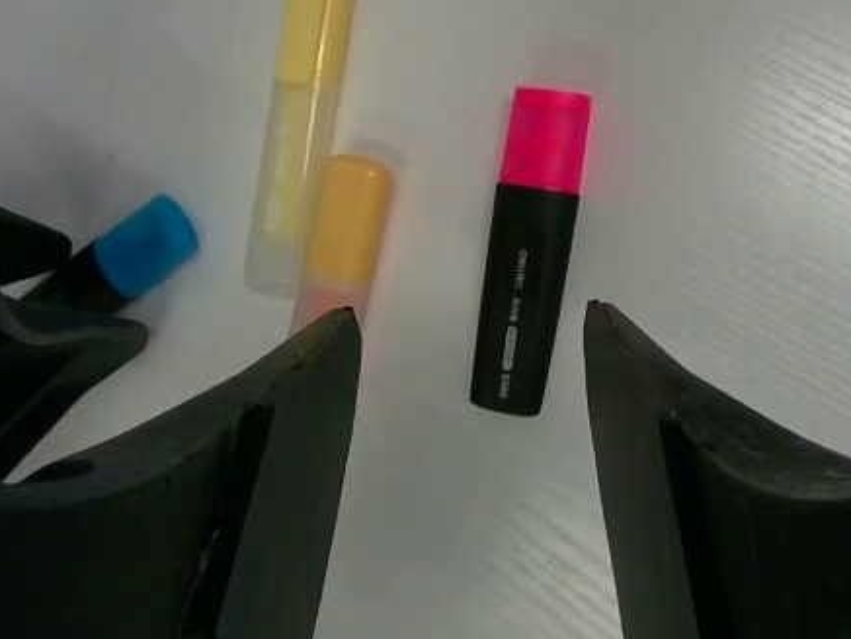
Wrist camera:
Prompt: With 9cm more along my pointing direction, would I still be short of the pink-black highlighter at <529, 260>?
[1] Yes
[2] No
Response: 2

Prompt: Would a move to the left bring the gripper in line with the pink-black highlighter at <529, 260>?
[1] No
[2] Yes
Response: 1

